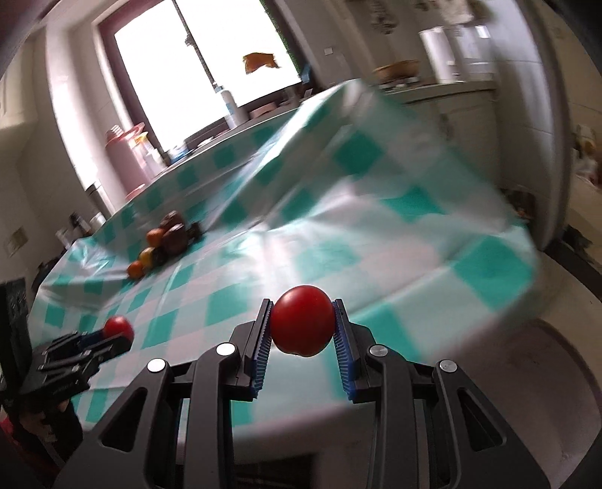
Which is nearer in depth, the cherry tomato at (301, 318) or the teal-and-white checked plastic cloth?
cherry tomato

Before I do anything, I need to know how wide the cherry tomato at (301, 318) is. In cm, please. No need to be exact. Digits only.
3

